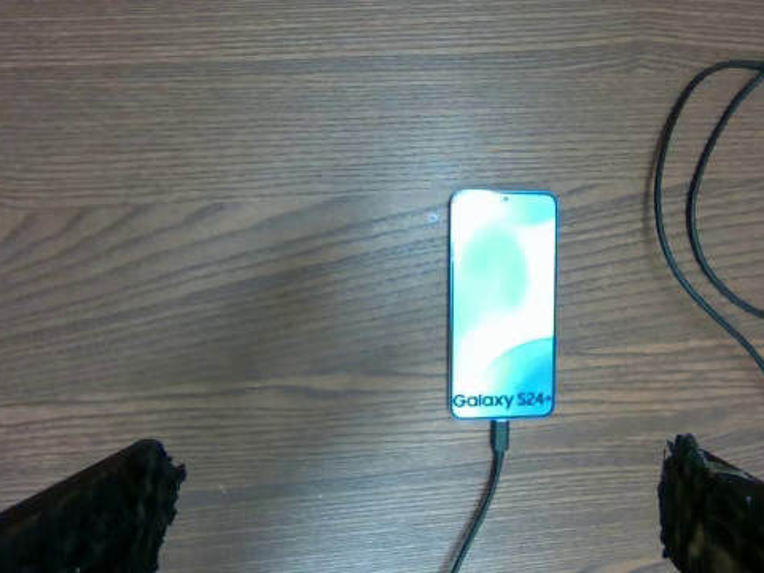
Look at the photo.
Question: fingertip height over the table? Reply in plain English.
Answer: The tips are 26.3 centimetres up.

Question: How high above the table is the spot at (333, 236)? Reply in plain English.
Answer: It's 0.0 centimetres up.

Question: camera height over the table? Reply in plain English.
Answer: The camera is at 35.6 centimetres.

